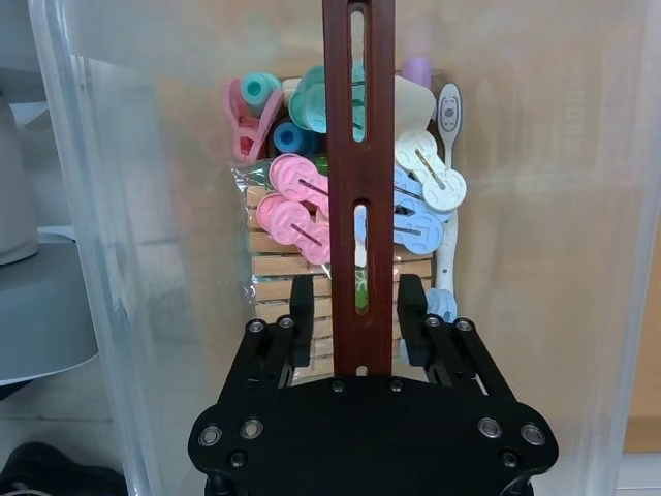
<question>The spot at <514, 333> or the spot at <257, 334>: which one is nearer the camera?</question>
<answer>spot at <257, 334></answer>
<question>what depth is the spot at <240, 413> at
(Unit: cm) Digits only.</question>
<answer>11.6</answer>
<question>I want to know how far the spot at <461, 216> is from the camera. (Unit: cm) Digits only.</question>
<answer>28.6</answer>
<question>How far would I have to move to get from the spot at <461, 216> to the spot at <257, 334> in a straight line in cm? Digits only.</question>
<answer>18.9</answer>
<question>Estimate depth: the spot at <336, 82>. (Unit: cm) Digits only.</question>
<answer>12.0</answer>
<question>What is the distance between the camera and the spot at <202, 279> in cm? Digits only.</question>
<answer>30.1</answer>
